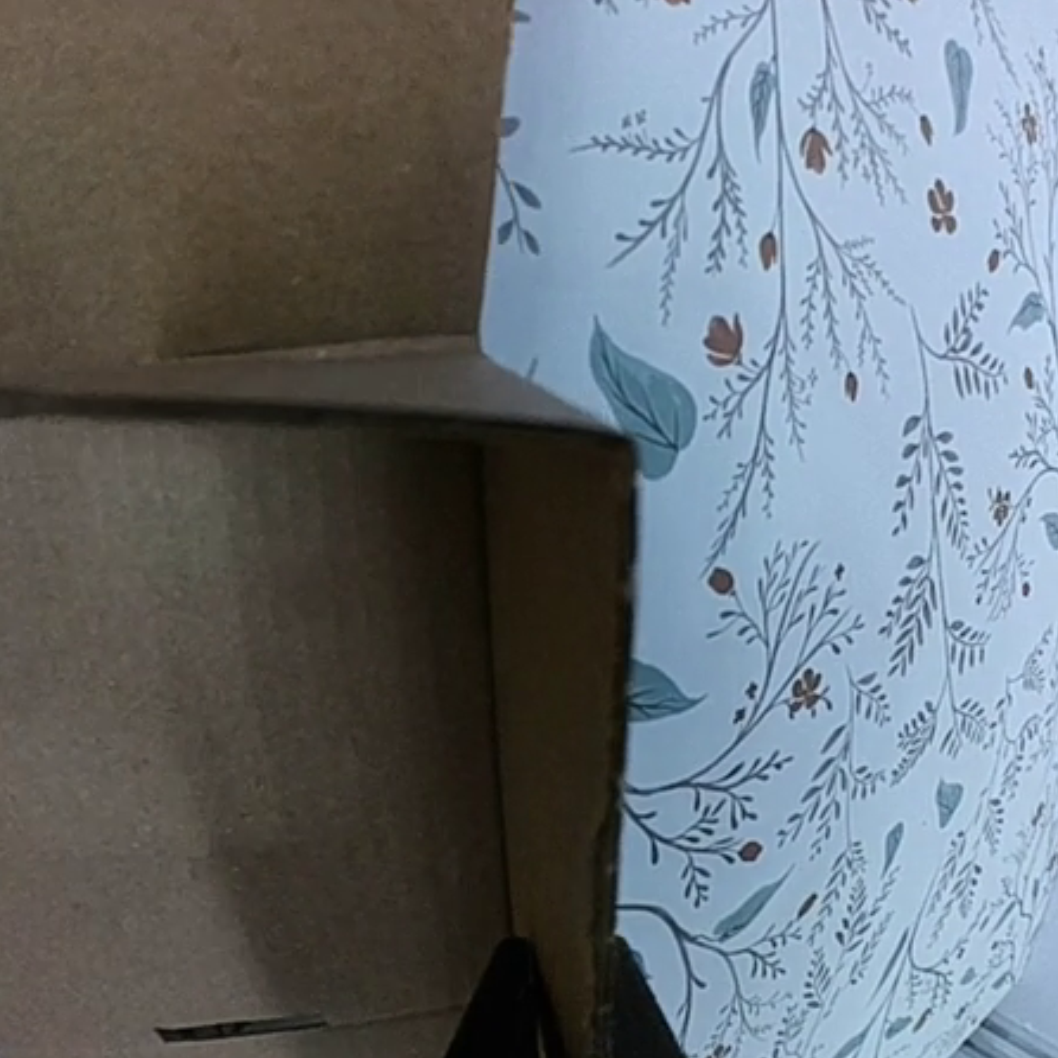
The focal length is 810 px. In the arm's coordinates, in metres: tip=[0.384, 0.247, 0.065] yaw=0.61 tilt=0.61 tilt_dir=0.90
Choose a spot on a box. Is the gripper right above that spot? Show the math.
Box: pixel (207, 693)
Spot straight below the gripper: (422, 827)
Offset right in the image ~ -0.029 m
Offset up in the image ~ 0.029 m
Image right, in the arm's axes = (cos(yaw), sin(yaw)) = (cos(0.61), sin(0.61)) = (0.820, 0.573)
Image up, in the arm's axes = (-sin(yaw), cos(yaw)) = (-0.573, 0.820)
Move = offset right * image right + offset up * image up = -0.029 * (0.820, 0.573) + 0.029 * (-0.573, 0.820) = (-0.040, 0.007) m
New position = tip + move = (0.384, 0.247) + (-0.040, 0.007) = (0.344, 0.254) m
Length of the move = sqrt((-0.040)**2 + 0.007**2) = 0.041 m
Lined up (within 0.02 m)? 0.041 >= 0.02, so no
